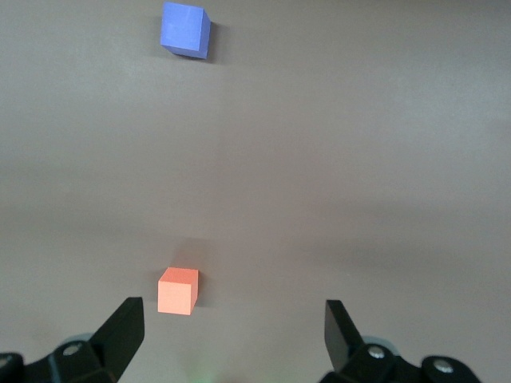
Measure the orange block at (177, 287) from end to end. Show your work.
Physical span ~ 8.0 cm
Edge pixels: (175, 313), (179, 268)
Span in pixels = sqrt((179 - 175)**2 + (313 - 268)**2) = 45 px
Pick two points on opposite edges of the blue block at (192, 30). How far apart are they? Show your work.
Physical span ~ 7.4 cm
Edge pixels: (161, 27), (209, 33)
Span in pixels = sqrt((209 - 161)**2 + (33 - 27)**2) = 48 px
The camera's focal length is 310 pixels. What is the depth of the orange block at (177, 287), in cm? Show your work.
Distance from the camera = focal length * physical span / span in pixels = 310 * 8.0 / 45 = 55.1 cm
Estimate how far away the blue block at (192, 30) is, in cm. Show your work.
Distance from the camera = focal length * physical span / span in pixels = 310 * 7.4 / 48 = 47.8 cm
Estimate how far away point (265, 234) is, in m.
0.585
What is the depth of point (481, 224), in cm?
57.0
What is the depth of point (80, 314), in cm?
63.0
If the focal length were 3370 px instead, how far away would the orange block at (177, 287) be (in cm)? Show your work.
Distance from the camera = focal length * physical span / span in pixels = 3370 * 8.0 / 45 = 599.1 cm
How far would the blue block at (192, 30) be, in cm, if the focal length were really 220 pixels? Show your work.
Distance from the camera = focal length * physical span / span in pixels = 220 * 7.4 / 48 = 33.9 cm
